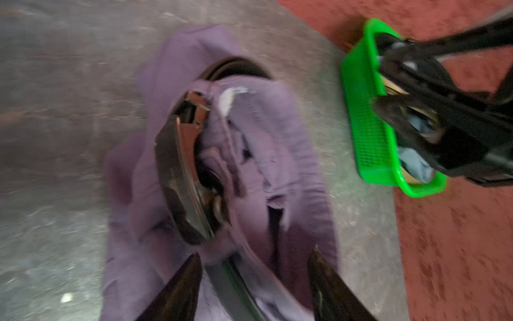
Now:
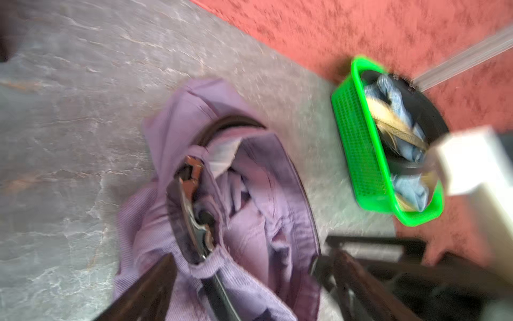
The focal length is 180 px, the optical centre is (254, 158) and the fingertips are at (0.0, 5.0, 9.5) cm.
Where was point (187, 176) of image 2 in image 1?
[188, 118]
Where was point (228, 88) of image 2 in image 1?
[230, 36]
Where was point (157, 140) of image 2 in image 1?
[153, 86]
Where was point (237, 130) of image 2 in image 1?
[242, 78]
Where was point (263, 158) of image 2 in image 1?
[268, 117]
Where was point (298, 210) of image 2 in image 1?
[309, 175]
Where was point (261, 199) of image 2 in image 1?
[263, 161]
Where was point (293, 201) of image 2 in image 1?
[304, 166]
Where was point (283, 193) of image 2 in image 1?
[292, 157]
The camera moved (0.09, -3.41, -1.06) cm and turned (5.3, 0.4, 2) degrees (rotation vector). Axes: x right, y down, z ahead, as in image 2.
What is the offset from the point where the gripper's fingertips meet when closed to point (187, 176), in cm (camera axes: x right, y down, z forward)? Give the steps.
Same point in image 1: (188, 118)
Lens distortion: small, but non-square pixels can throw off triangulation
Estimated depth ≈ 16.2 cm
Right of the camera ≈ -6.1 cm
Down from the camera ≈ 1.4 cm
Offset = (right, down, depth) - fingertips = (-6.1, 1.4, 16.2) - (0.0, 5.0, 9.5) = (-6.1, -3.6, 6.7) cm
Would the fingertips close on that exact spot? no
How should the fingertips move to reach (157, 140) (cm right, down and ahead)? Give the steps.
Same point in image 1: (153, 86)
Lens distortion: small, but non-square pixels can throw off triangulation
Estimated depth ≈ 22.4 cm
Right of the camera = (x - centre x) × depth / focal length = (157 - 254) × 22.4 / 180 = -12.1 cm
Down from the camera = (y - centre y) × depth / focal length = (140 - 158) × 22.4 / 180 = -2.2 cm
Offset = (right, down, depth) - fingertips = (-12.1, -2.2, 22.4) - (0.0, 5.0, 9.5) = (-12.1, -7.2, 12.9) cm
Would the fingertips close on that exact spot? no
